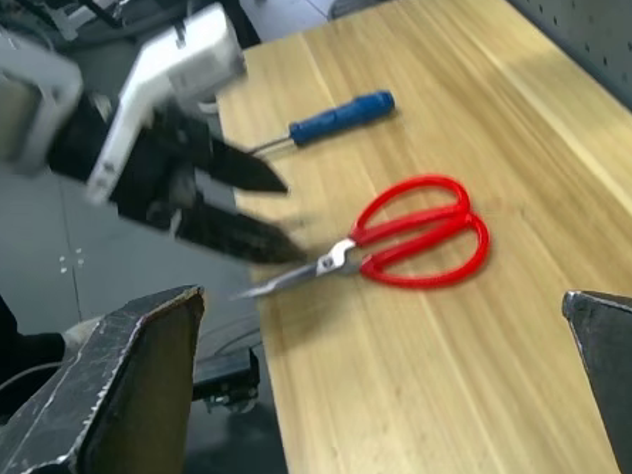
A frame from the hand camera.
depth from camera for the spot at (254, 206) The image puts the spot at (254, 206) at a depth of 41.7 centimeters.
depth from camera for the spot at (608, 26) The image puts the spot at (608, 26) at a depth of 39.0 centimeters.
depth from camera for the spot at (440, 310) The image puts the spot at (440, 310) at a depth of 32.2 centimeters.
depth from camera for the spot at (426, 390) The image puts the spot at (426, 390) at a depth of 29.2 centimeters.
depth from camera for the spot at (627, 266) The image puts the spot at (627, 266) at a depth of 30.8 centimeters.
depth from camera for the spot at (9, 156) The image puts the spot at (9, 156) at a depth of 29.3 centimeters.
